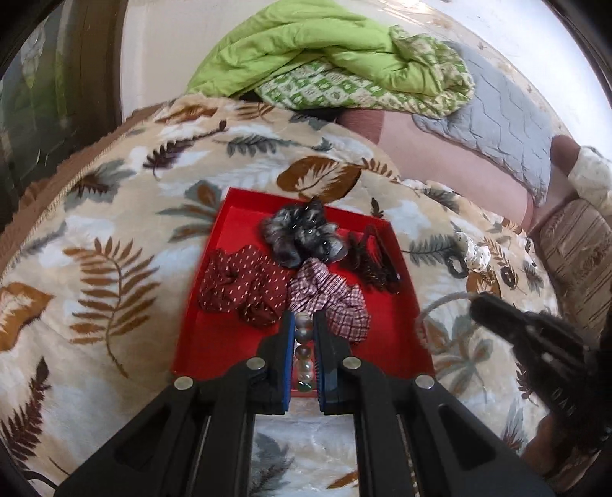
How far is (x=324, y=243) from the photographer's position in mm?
264

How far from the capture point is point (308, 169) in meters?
0.395

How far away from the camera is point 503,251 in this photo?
0.474 meters

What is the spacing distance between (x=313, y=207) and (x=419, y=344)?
20.1cm

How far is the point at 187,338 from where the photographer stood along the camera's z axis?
17.5cm

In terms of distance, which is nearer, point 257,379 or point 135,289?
point 257,379

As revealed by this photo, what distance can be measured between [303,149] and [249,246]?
250 millimetres

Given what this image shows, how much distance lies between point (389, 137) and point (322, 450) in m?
0.598

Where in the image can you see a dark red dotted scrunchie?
[243, 283]

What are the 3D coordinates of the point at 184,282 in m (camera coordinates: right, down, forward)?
(-0.126, 0.027, 0.224)

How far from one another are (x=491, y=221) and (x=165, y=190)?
2.685ft

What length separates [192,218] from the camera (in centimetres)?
27.9

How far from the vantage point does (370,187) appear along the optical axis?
40.9 cm

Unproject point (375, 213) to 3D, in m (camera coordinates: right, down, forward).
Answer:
(0.128, -0.078, 0.402)

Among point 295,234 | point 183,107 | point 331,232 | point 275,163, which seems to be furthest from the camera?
point 183,107

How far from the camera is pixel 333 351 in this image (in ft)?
0.288

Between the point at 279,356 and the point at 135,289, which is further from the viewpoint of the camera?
the point at 135,289

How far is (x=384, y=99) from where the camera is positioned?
444 millimetres
